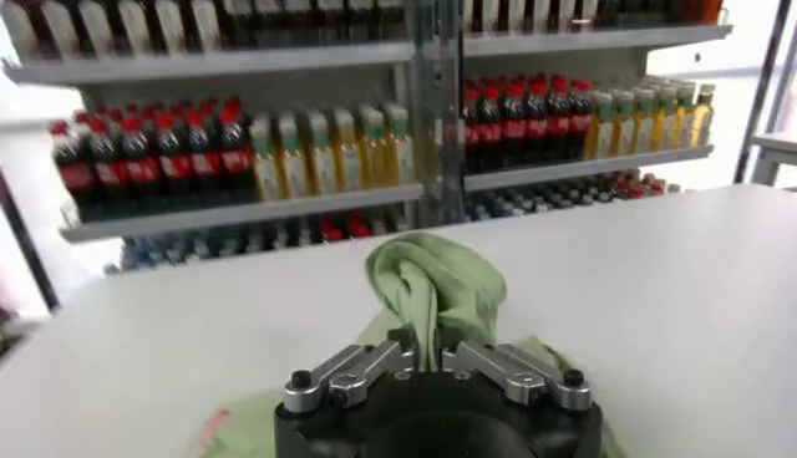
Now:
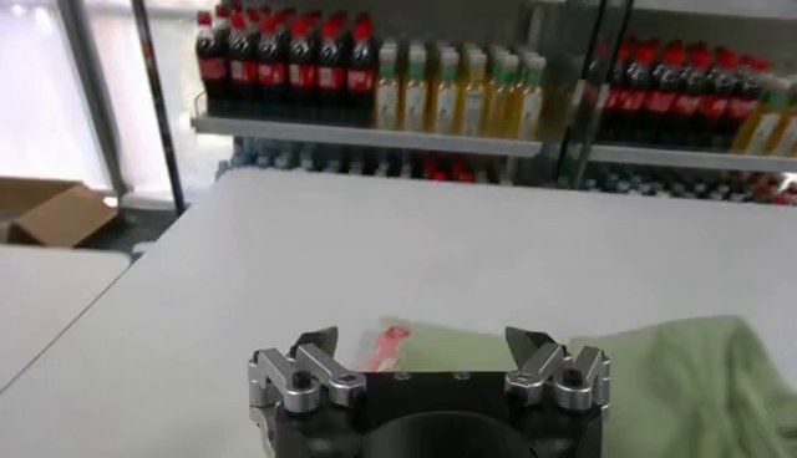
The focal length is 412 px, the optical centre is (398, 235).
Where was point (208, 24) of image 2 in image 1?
[64, 132]
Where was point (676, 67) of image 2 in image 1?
[520, 98]
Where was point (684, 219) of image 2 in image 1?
[534, 233]
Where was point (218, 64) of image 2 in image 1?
[83, 171]
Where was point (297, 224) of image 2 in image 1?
[158, 324]
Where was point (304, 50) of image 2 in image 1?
[174, 141]
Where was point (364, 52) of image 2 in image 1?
[234, 133]
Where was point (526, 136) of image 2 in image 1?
[407, 181]
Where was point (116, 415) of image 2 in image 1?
out of view
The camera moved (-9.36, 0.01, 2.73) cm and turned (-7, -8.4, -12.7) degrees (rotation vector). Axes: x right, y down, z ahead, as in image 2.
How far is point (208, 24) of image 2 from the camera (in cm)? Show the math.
In image 1: (64, 132)
Lens distortion: small
Without the rotation = (64, 132) rotated by (7, 8.4, 12.7) degrees = (174, 28)
Disparity in x = 174 - 208 = -34 px
Pixels from centre = 174 - 398 = -224 px
Depth = (focal length · move right - pixels from centre · move ahead) / disparity = (412 · (-9.36) - (-224) · 2.73) / (-34) = (-3856.32 - (-611.52)) / (-34) = -3244.8 / (-34) = 95.4 cm
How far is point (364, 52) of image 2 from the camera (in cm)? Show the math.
In image 1: (234, 133)
Lens distortion: small
Without the rotation = (234, 133) rotated by (7, 8.4, 12.7) degrees = (326, 56)
Disparity in x = 326 - 364 = -38 px
Pixels from centre = 326 - 398 = -72 px
Depth = (focal length · move right - pixels from centre · move ahead) / disparity = (412 · (-9.36) - (-72) · 2.73) / (-38) = (-3856.32 - (-196.56)) / (-38) = -3659.76 / (-38) = 96.3 cm
